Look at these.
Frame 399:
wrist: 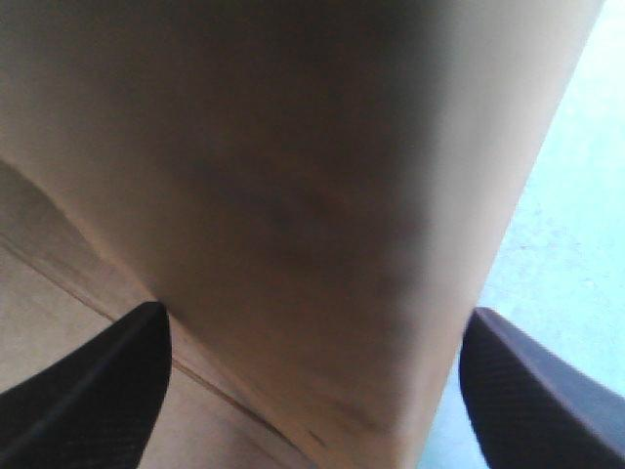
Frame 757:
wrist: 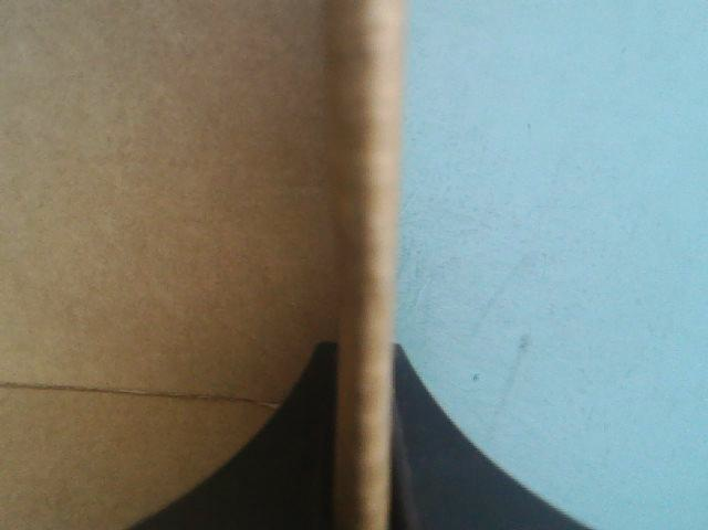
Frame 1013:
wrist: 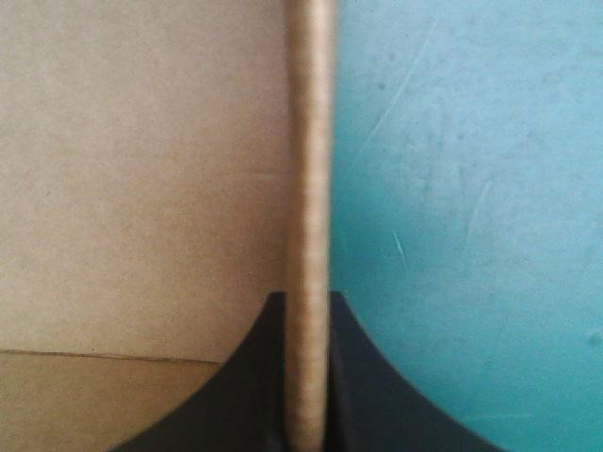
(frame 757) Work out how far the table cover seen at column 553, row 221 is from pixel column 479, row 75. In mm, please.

110mm

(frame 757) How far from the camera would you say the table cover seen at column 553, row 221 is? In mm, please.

359mm

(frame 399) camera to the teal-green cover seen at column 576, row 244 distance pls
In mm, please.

206mm

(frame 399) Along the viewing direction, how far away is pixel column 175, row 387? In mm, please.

185mm

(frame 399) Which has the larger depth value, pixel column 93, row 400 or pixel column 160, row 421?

Pixel column 160, row 421

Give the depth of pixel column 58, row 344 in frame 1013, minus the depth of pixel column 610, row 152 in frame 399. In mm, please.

-54mm

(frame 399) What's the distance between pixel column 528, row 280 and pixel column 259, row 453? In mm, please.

124mm

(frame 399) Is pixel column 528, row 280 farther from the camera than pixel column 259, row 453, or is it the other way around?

Pixel column 528, row 280

